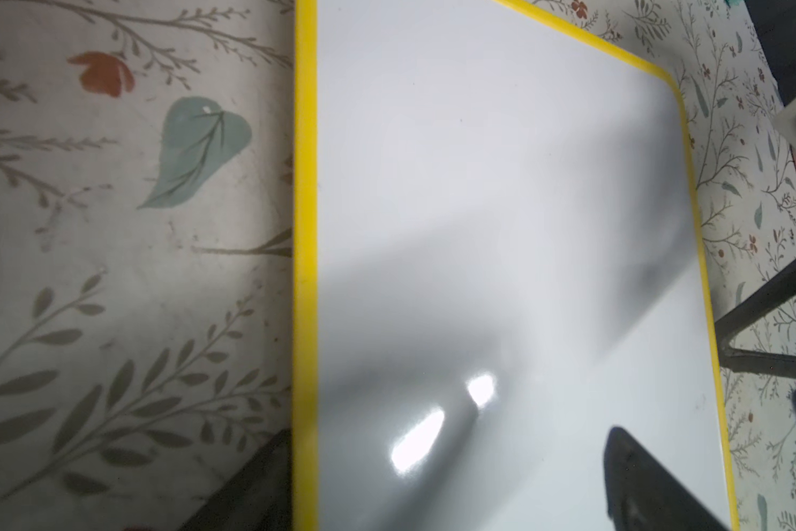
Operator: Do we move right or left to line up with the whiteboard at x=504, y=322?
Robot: Going by the photo, right.
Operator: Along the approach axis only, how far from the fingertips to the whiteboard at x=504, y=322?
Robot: 1.7 in ahead.
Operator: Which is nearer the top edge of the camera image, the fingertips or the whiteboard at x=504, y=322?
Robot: The whiteboard at x=504, y=322 is nearer the top of the camera image than the fingertips.
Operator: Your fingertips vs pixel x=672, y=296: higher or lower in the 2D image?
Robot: In the 2D image, the fingertips appear lower than pixel x=672, y=296.
